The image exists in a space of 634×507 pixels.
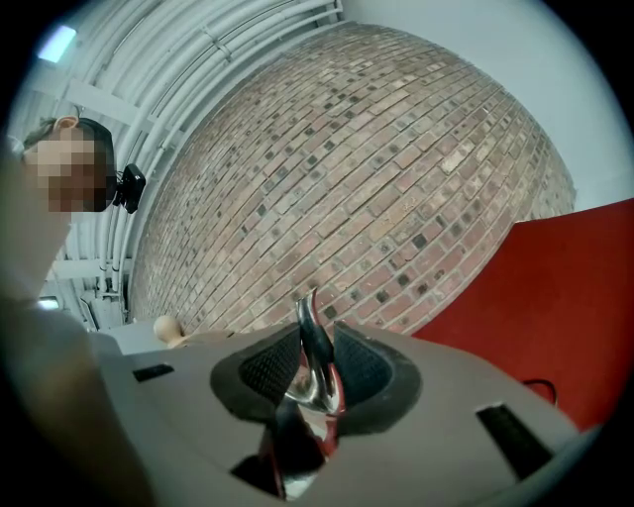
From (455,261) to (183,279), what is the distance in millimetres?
1316

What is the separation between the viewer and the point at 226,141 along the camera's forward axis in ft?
2.14

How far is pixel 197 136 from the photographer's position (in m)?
0.75

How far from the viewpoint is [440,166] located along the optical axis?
0.39 metres

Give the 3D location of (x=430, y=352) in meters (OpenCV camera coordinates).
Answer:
(0.053, 0.047, 0.051)

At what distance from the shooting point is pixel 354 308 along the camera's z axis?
0.47 metres

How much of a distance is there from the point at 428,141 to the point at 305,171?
1.571 ft

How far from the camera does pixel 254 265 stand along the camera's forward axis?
579mm

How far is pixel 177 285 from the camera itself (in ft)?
2.49

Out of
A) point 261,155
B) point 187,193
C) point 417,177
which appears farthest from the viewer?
point 187,193

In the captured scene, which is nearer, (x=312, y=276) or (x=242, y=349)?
(x=242, y=349)

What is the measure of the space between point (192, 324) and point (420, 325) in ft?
3.86

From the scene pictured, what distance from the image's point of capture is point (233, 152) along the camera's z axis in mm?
630

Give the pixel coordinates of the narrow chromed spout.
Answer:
[315,361]

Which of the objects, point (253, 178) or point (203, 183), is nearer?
point (253, 178)

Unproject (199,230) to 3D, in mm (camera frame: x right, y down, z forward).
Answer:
(-627, -112, 684)

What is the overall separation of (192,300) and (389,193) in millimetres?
1108

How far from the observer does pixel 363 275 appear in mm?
468
